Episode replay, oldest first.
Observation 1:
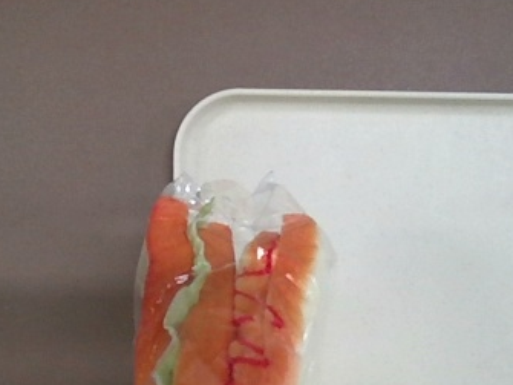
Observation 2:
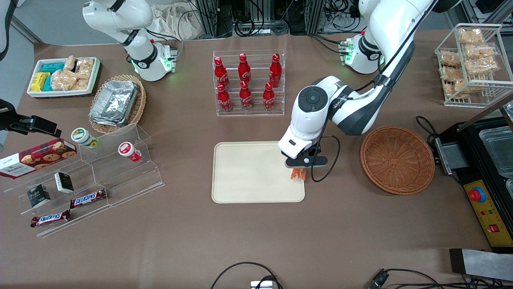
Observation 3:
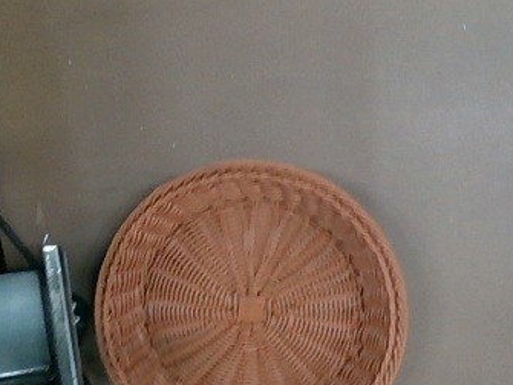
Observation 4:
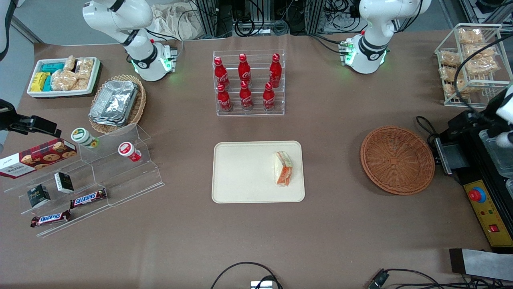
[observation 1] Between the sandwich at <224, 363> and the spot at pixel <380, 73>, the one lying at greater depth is the spot at pixel <380, 73>.
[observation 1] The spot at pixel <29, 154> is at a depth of 328 millimetres.
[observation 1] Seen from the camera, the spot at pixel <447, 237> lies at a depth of 319 millimetres.
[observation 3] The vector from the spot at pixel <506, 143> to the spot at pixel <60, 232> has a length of 451 millimetres.
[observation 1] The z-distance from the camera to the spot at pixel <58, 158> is 328 millimetres.
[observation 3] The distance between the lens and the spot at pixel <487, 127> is 578 millimetres.
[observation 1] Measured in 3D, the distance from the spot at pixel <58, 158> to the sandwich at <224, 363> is 238 millimetres.
